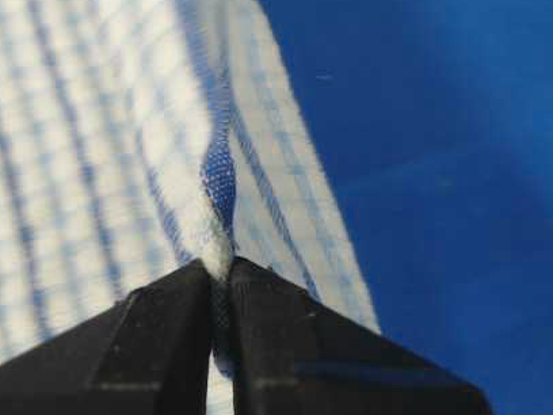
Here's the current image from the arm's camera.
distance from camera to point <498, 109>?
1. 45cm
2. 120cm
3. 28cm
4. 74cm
3. 28cm
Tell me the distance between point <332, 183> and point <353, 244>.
2cm
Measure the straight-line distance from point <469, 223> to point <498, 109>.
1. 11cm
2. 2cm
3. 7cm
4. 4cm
4. 4cm
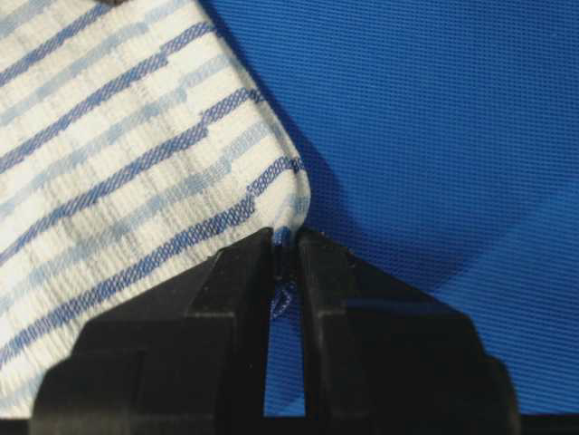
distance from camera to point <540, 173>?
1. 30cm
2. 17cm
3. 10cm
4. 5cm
2. 17cm
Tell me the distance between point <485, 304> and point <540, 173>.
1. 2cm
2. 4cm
2. 4cm
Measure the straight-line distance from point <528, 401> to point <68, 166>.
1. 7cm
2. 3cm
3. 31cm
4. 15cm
4. 15cm
